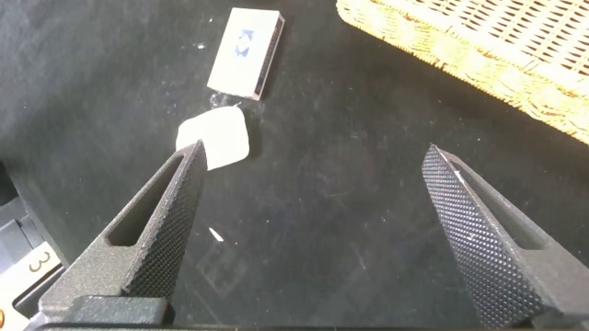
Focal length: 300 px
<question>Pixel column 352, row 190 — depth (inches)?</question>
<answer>11.1 inches</answer>
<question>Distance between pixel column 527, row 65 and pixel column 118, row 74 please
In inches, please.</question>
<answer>18.7 inches</answer>
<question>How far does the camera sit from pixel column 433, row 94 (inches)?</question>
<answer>10.5 inches</answer>
